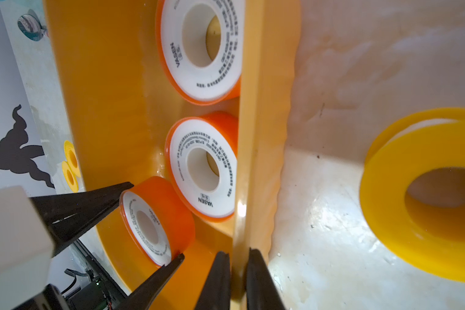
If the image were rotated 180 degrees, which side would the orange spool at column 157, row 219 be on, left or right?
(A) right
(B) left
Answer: A
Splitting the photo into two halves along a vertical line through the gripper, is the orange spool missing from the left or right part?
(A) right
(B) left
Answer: A
